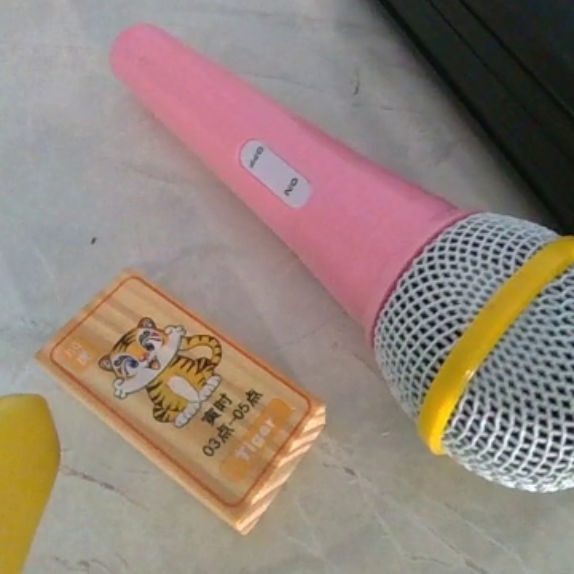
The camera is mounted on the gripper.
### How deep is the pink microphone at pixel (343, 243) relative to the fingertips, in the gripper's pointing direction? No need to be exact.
5 cm

